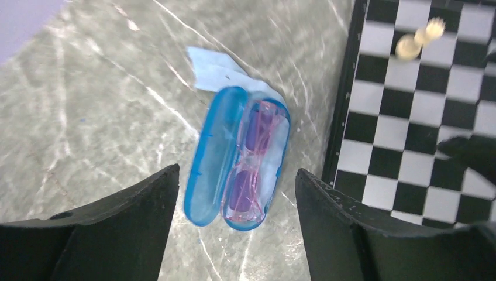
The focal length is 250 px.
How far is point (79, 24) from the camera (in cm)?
34.4
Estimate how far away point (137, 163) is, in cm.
33.6
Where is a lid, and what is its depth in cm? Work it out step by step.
Position in the image: (214, 160)
Edges: (196, 224), (234, 87)
Apparent size = √((234 − 196)² + (224 − 87)²) = 142 px
Actual size ≈ 16.1 cm
Depth = focal length × actual size / apparent size = 250 × 16.1 / 142 = 28.3 cm
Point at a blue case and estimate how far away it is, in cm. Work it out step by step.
Position in the image: (236, 166)
Edges: (222, 215), (257, 92)
Apparent size = √((257 − 222)² + (215 − 92)²) = 128 px
Actual size ≈ 15.5 cm
Depth = focal length × actual size / apparent size = 250 × 15.5 / 128 = 30.3 cm
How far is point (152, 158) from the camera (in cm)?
33.5
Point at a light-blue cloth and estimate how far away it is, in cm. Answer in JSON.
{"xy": [219, 73], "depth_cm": 31.8}
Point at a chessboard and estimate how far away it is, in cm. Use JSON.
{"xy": [414, 102], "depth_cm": 29.3}
